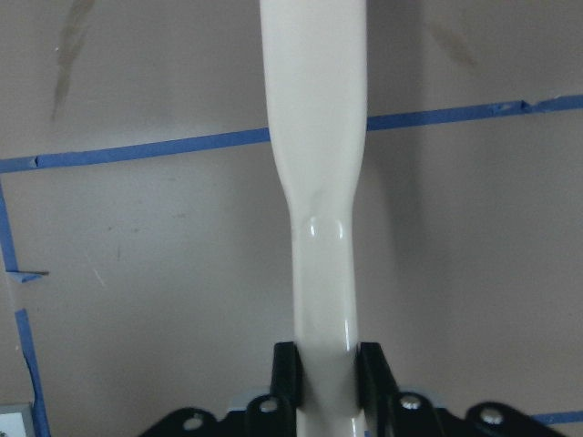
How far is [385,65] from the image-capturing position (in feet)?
0.989

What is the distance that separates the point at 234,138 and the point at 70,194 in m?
0.130

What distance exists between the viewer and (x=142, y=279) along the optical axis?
32.4 centimetres

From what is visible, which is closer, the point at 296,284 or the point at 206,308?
the point at 296,284

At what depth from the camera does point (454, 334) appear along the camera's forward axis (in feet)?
1.072

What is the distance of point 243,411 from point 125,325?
0.813ft

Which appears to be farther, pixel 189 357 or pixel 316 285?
pixel 189 357

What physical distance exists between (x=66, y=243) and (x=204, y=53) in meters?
0.177

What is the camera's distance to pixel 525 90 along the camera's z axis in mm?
302

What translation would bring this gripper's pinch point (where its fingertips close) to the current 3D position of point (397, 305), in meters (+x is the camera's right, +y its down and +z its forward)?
(0.067, 0.008, 0.164)

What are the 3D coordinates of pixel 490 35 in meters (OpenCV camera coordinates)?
(0.139, -0.131, 0.298)

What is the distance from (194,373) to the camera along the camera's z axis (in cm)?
33.4

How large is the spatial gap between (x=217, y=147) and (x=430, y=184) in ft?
0.523

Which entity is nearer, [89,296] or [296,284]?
[296,284]

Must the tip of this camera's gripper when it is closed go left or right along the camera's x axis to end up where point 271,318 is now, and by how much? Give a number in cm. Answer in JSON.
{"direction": "left", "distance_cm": 2.9}

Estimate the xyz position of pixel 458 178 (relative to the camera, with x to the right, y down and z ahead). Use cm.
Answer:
(12.1, -3.0, 31.1)

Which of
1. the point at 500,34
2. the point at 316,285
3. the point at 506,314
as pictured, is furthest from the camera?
the point at 506,314

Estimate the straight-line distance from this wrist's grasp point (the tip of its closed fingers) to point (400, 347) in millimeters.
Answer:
187

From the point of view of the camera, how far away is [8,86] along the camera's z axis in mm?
306

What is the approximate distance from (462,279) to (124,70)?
0.294 m

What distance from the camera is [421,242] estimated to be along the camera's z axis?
1.042 feet

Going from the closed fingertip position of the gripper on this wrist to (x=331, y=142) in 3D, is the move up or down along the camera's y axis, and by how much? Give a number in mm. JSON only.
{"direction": "up", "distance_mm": 86}

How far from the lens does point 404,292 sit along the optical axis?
32.3 centimetres

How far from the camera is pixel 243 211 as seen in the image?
1.038 feet

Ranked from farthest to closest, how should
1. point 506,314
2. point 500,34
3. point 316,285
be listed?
point 506,314, point 500,34, point 316,285

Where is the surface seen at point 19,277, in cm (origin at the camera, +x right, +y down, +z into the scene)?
(-20.9, 4.4, 32.2)

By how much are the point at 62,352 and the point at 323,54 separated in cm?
31.1
